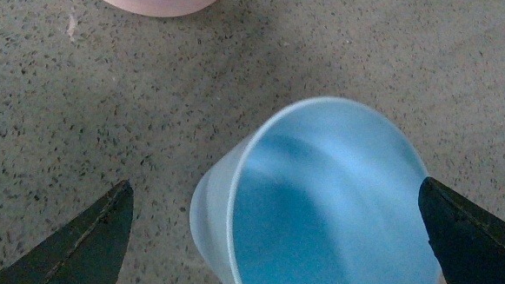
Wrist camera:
Input: What is the Euclidean distance from the gripper fingertips to the upright blue cup at x=325, y=228, in centimeters?
Output: 7 cm
